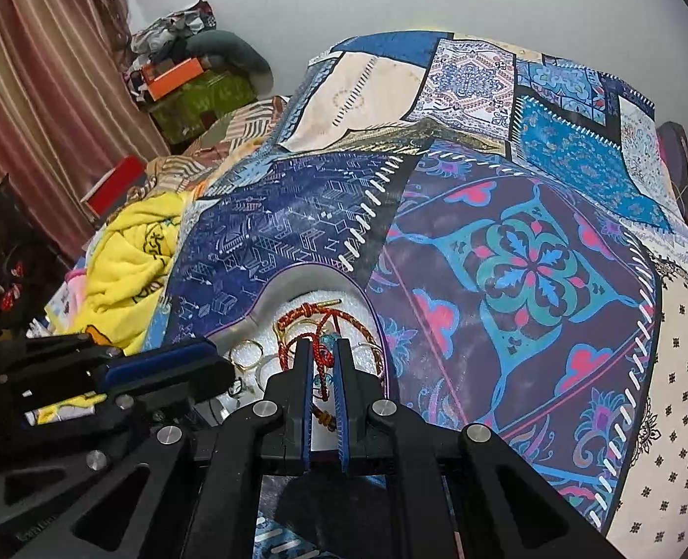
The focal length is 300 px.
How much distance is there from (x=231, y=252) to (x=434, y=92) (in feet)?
1.492

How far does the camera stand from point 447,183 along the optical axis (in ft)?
0.638

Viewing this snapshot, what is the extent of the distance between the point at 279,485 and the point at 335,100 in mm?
526

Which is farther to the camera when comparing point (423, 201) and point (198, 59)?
point (198, 59)

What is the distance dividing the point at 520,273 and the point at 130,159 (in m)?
1.292

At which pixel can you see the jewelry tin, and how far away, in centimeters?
(272, 293), 15.6 centimeters

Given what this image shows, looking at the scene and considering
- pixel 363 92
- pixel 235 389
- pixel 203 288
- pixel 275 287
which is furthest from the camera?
pixel 363 92

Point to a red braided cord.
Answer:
(322,360)

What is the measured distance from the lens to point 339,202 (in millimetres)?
211

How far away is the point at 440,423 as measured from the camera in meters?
0.132

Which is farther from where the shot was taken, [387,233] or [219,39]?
[219,39]

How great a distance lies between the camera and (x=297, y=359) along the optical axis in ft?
0.338

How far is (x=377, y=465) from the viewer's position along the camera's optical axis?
0.223 feet

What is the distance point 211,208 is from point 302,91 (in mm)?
332

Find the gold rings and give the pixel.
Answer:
(248,355)

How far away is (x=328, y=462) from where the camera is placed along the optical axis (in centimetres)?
12.4

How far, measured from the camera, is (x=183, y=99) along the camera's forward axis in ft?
3.698

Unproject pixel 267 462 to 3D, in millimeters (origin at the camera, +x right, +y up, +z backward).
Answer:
(-18, -45, -63)

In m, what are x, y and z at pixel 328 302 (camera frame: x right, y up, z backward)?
(-0.008, -0.012, -0.156)

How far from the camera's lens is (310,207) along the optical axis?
21.4 centimetres
